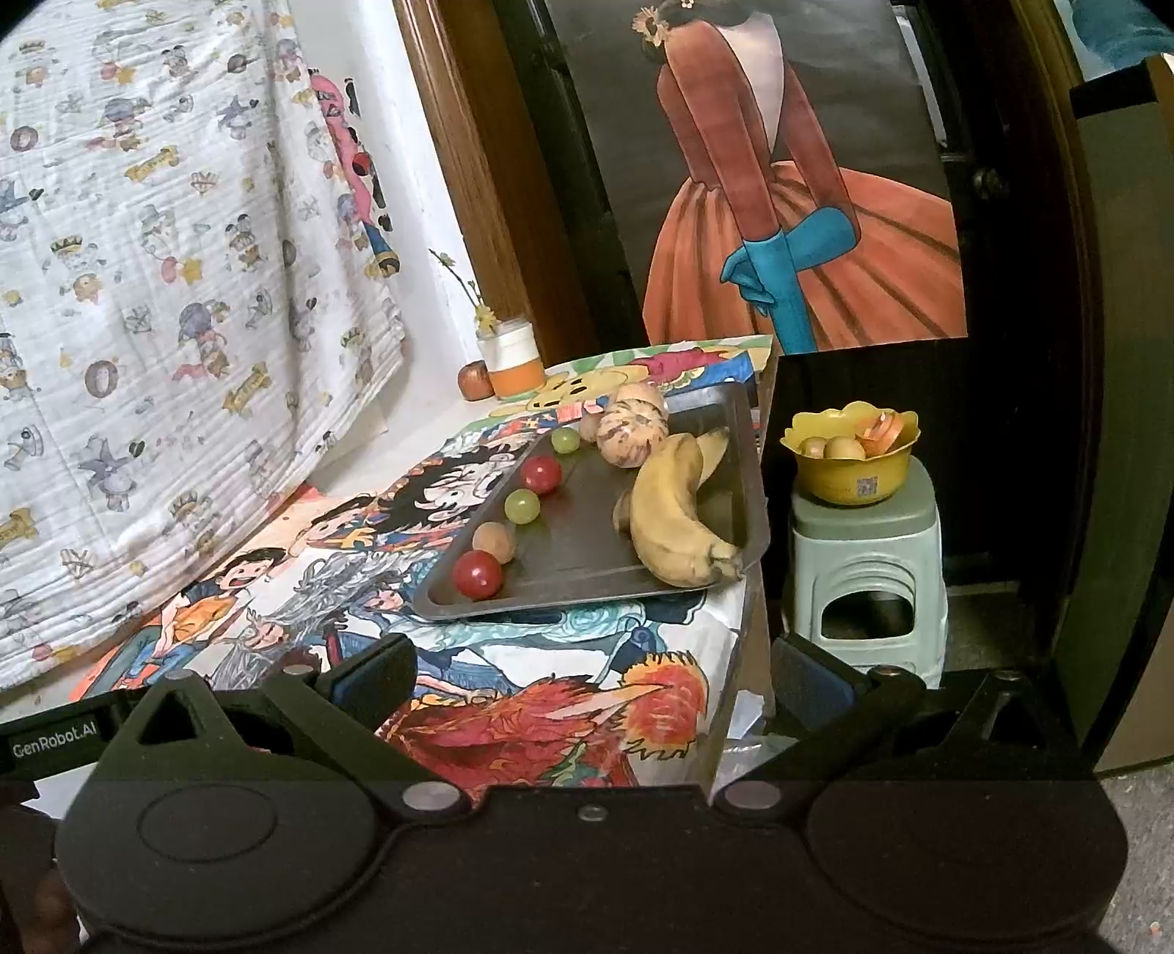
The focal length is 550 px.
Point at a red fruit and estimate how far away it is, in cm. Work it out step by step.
Position in the image: (475, 574)
Edge pixels: (461, 592), (494, 558)
Span in pixels = sqrt((494 - 461)^2 + (592 - 558)^2) = 47 px
True span: about 2.7 cm
Distance from the camera = focal length * true span / span in pixels = 550 * 2.7 / 47 = 31.6 cm
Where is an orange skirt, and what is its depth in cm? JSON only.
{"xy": [899, 286], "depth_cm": 78.0}
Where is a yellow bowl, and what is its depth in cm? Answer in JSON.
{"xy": [837, 481], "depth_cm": 72.1}
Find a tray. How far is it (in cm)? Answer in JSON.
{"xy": [572, 558], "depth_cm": 32.7}
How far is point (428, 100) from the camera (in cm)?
66.5
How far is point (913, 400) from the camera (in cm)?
86.5
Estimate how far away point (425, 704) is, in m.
0.24
